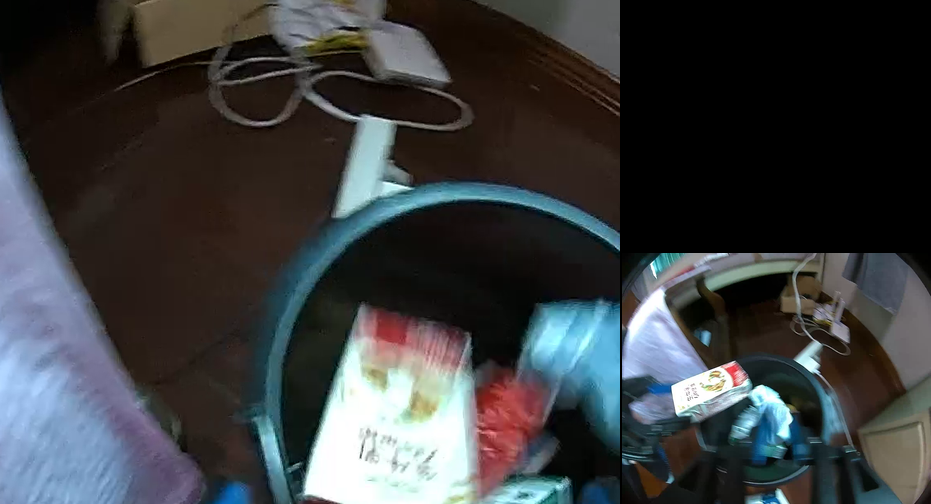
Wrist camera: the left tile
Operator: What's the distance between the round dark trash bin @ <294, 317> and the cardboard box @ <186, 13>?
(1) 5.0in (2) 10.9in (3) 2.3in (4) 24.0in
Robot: (4) 24.0in
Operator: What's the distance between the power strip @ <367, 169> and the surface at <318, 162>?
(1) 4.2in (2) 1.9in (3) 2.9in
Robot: (1) 4.2in
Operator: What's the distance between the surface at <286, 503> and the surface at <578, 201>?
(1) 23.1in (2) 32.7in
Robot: (1) 23.1in
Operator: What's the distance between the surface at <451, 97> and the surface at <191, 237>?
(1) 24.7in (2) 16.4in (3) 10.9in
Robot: (2) 16.4in
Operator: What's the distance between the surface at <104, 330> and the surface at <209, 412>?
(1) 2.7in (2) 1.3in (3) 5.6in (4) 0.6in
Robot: (3) 5.6in
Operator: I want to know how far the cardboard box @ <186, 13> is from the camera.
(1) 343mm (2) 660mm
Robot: (2) 660mm
